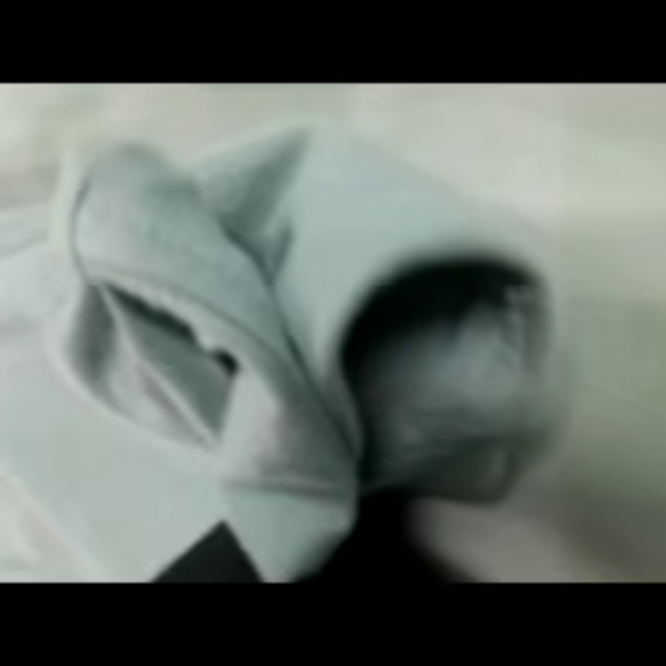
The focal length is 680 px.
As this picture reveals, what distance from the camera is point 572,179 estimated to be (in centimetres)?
10.6

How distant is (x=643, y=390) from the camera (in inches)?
4.24

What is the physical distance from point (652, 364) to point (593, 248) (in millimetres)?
20

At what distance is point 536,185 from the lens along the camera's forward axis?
0.110 m

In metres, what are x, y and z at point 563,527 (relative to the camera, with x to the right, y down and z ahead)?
(0.051, 0.029, 0.128)

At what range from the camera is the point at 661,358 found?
10.4cm

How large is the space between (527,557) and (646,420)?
0.040m

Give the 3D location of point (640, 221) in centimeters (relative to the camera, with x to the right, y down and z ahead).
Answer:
(5.2, -2.2, 10.1)

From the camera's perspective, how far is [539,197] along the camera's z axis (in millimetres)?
110

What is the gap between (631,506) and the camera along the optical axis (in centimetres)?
11.6

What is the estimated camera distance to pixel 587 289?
0.109 m

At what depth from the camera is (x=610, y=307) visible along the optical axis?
0.107m

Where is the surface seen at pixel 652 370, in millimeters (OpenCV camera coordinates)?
(56, 0, 106)

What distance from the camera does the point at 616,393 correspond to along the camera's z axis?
112 millimetres
